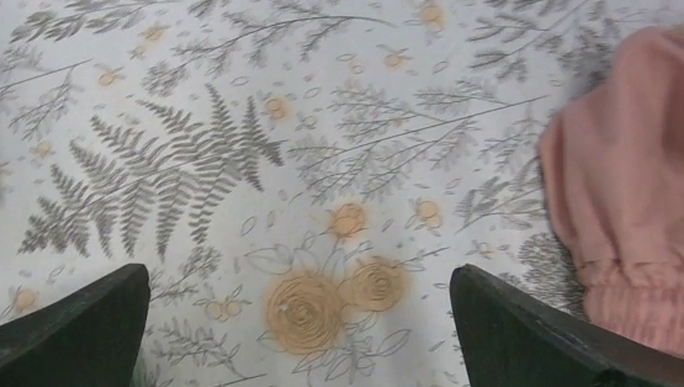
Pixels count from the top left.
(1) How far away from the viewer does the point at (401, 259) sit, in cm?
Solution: 29 cm
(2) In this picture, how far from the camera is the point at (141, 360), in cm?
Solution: 27 cm
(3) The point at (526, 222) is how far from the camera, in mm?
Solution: 302 mm
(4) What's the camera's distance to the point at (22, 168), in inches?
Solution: 12 in
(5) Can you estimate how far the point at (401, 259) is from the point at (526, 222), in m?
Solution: 0.07 m
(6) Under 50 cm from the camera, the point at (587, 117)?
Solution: Yes
